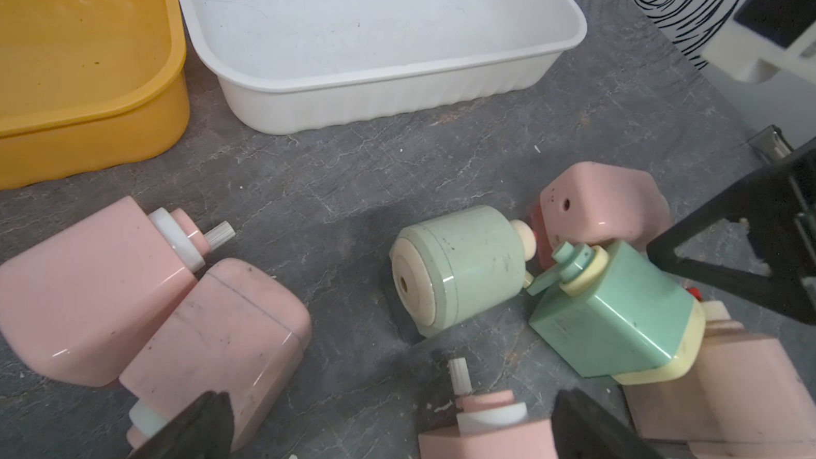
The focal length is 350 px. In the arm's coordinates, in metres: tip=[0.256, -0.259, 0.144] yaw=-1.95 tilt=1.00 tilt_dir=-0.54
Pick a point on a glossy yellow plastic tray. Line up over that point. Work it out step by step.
Glossy yellow plastic tray: at (43, 44)
Where the gripper would land: (336, 411)
Offset right in the picture ≈ -0.251 m
Offset up in the picture ≈ 0.242 m
Picture right, in the arm's axes = (cos(yaw), sin(yaw)) = (cos(-1.95), sin(-1.95)) = (-0.370, -0.929)
Picture up, in the arm's axes = (-sin(yaw), cos(yaw)) = (0.929, -0.370)
Move = offset right * picture right + offset up * picture up = -0.251 * (-0.370, -0.929) + 0.242 * (0.929, -0.370) = (0.318, 0.144) m
Target = tip + move = (0.256, -0.259) + (0.318, 0.144) = (0.574, -0.115) m
Length of the move = sqrt(0.318^2 + 0.144^2) = 0.349 m
Lined up to begin with (within 0.02 m)? 0.349 >= 0.02, so no
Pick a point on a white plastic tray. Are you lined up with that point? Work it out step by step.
White plastic tray: at (364, 5)
Where the gripper would land: (336, 411)
Offset right in the picture ≈ 0.003 m
Offset up in the picture ≈ 0.370 m
Picture right, in the arm's axes = (cos(yaw), sin(yaw)) = (cos(-1.95), sin(-1.95)) = (-0.370, -0.929)
Picture up, in the arm's axes = (-sin(yaw), cos(yaw)) = (0.929, -0.370)
Move = offset right * picture right + offset up * picture up = 0.003 * (-0.370, -0.929) + 0.370 * (0.929, -0.370) = (0.343, -0.140) m
Target = tip + move = (0.256, -0.259) + (0.343, -0.140) = (0.599, -0.399) m
Length of the move = sqrt(0.343^2 + (-0.140)^2) = 0.370 m
Lined up (within 0.02 m)? 0.370 >= 0.02, so no
